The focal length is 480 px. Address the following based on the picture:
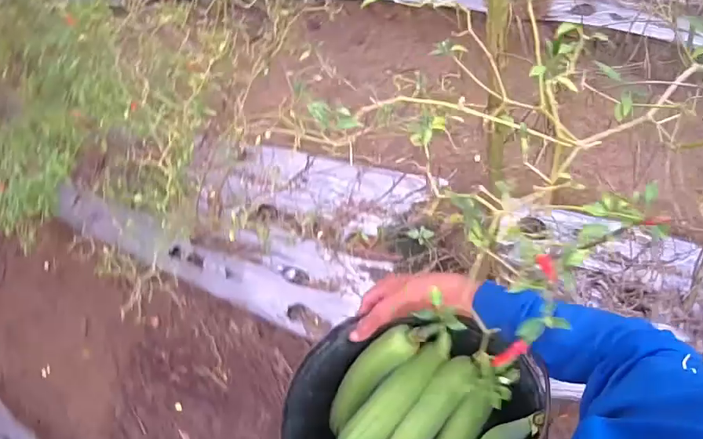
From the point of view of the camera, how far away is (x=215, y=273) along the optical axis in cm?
152.5

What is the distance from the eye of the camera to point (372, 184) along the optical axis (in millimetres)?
1560

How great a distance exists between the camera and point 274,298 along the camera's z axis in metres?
1.463

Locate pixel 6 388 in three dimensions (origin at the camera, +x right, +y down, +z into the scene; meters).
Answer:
(-1.390, 0.719, 1.495)

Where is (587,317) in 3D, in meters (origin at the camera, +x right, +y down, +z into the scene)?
(0.215, 0.093, 0.398)

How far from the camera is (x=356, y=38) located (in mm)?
2132

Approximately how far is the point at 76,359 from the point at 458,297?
1.639 m

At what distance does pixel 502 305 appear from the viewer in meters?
0.470

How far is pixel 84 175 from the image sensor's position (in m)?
1.767

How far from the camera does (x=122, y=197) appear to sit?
1481mm

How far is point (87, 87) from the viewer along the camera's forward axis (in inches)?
39.98

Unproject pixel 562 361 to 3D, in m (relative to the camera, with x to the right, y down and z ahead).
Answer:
(0.196, 0.136, 0.406)

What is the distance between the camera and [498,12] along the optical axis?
57.0cm
